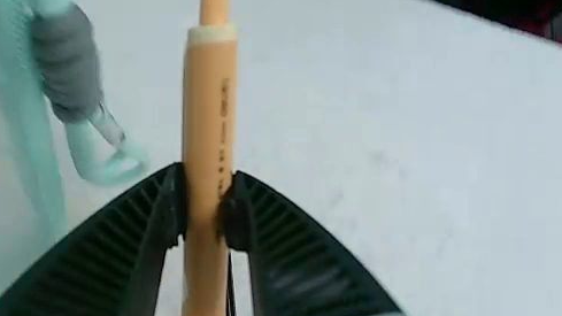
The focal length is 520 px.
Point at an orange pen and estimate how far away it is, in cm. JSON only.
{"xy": [209, 129], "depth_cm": 12.9}
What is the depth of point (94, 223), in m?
0.105
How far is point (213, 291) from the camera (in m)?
0.136
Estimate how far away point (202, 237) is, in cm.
13.3
